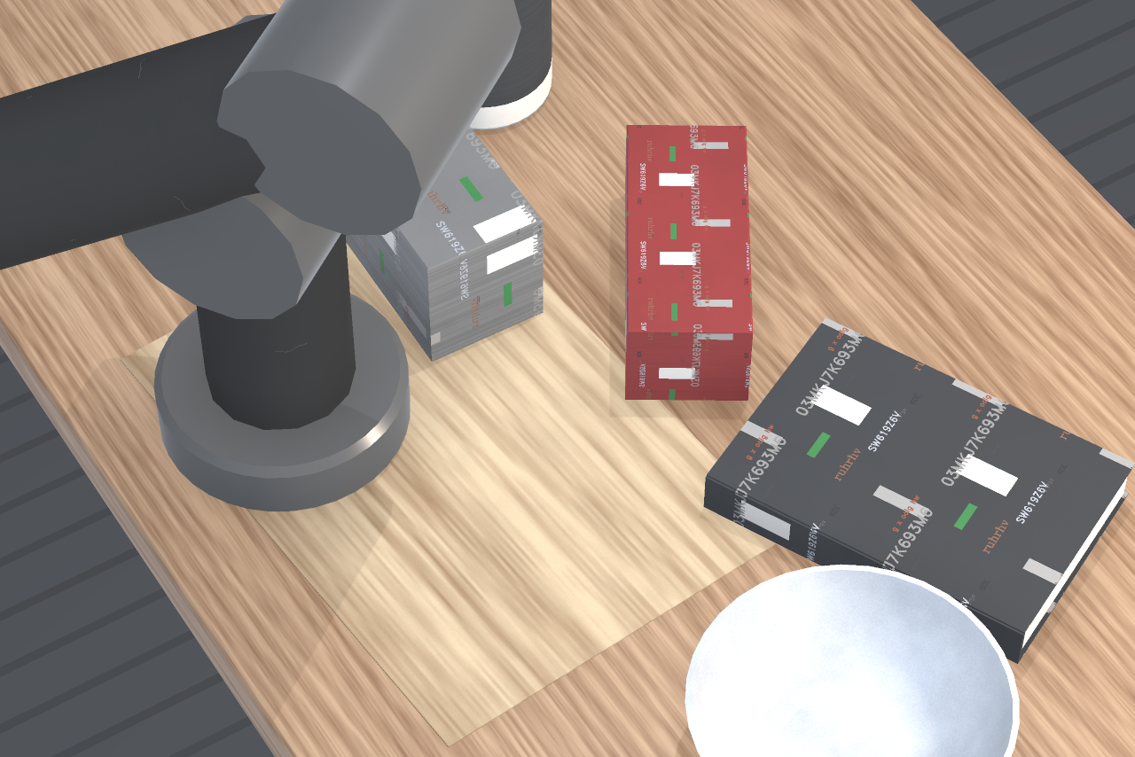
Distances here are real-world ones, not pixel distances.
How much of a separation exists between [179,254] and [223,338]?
0.075 meters

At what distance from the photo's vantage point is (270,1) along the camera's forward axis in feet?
5.914

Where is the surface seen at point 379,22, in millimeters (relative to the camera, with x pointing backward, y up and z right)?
(-1348, 148, -78)

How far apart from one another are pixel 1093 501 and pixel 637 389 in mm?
233

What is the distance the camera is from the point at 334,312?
1527mm

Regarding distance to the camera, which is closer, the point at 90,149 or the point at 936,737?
the point at 90,149

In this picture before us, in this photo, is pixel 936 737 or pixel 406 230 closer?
pixel 936 737

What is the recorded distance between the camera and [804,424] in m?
1.584

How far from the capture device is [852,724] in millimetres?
1502

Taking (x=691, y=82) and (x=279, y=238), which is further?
(x=691, y=82)

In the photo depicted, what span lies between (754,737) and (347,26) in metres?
0.388

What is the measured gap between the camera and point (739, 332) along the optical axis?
158.3cm

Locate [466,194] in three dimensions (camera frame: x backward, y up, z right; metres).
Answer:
(-1.615, 0.092, -0.050)

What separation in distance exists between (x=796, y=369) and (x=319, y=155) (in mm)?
337

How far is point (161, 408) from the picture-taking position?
5.183 feet

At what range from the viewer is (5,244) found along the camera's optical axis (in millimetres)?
1424

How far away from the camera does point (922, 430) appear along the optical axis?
1.582 m
